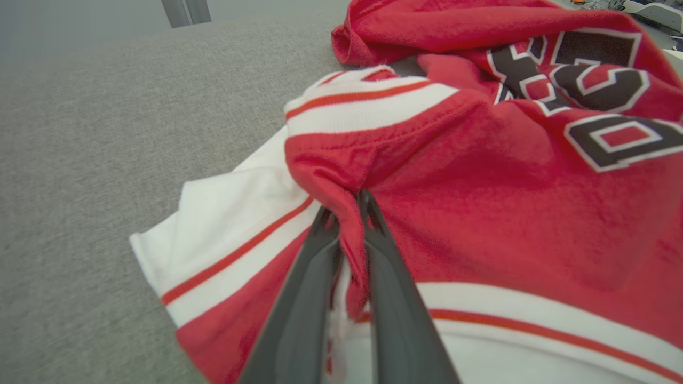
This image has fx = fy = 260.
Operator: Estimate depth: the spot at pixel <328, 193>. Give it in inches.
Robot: 3.3 inches
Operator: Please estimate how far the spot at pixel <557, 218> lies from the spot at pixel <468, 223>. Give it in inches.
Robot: 1.6 inches
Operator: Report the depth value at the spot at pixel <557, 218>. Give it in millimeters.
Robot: 108 millimeters
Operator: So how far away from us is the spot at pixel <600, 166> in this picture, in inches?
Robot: 4.3 inches
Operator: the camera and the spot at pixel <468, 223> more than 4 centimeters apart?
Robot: yes
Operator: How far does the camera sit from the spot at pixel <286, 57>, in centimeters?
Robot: 19.7 centimeters
